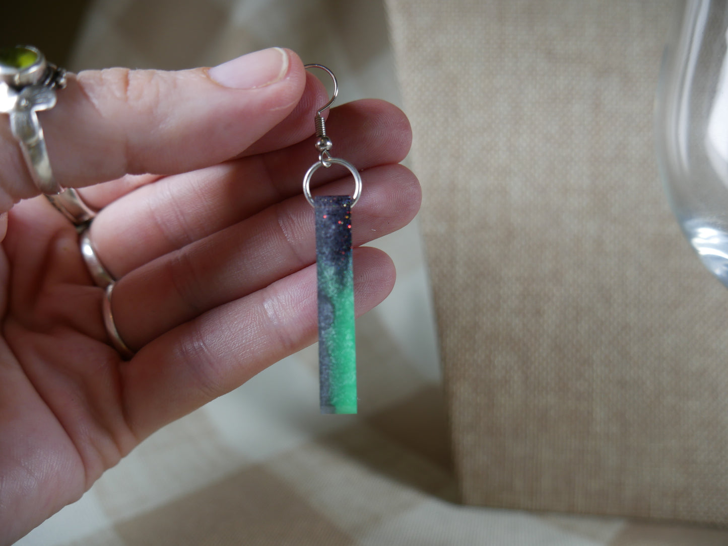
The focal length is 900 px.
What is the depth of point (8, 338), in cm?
18.8
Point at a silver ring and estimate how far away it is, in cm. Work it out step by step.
Pixel: (113, 326)
Edge pixels: (106, 286), (124, 359)
Size in pixels = sqrt((124 - 106)^2 + (359 - 286)^2) = 75 px
Physical size: about 1.6 cm
Distance = focal length * physical size / size in pixels = 900 * 1.6 / 75 = 19.2 cm
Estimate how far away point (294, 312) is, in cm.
17.9
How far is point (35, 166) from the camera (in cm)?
15.9
